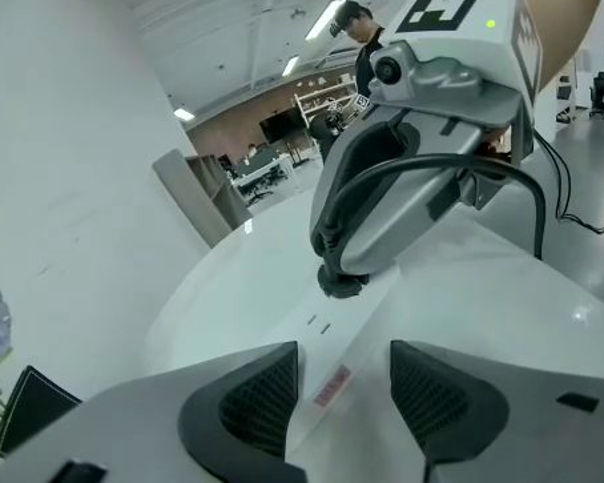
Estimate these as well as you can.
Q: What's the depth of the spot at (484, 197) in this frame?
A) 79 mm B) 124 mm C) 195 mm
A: B)
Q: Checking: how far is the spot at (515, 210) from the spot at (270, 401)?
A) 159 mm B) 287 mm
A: B)
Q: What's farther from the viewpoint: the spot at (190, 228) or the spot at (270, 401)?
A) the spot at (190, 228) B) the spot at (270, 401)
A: A)
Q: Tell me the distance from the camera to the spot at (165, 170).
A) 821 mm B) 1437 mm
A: A)
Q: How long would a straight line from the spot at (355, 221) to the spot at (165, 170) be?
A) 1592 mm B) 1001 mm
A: B)
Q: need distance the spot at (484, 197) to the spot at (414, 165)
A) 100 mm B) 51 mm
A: A)
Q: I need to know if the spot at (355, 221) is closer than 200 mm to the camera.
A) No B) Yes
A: B)
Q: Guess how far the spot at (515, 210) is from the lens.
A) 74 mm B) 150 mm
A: B)
